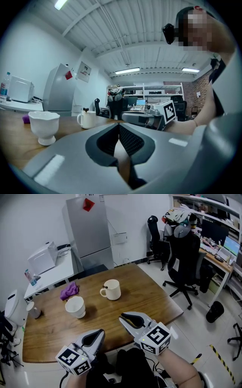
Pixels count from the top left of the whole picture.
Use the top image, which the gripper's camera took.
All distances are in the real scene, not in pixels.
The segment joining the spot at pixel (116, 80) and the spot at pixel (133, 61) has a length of 1.7 metres.
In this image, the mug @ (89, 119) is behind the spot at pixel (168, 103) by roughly 0.1 metres.
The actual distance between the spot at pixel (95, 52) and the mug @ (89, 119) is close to 2.7 metres.
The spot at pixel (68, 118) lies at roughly 0.3 metres from the camera.
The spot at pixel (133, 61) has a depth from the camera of 2.5 metres.
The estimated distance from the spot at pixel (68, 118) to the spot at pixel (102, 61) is 2.8 metres.
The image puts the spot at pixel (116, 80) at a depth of 3.8 metres.
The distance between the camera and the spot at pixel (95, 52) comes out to 1.9 metres.
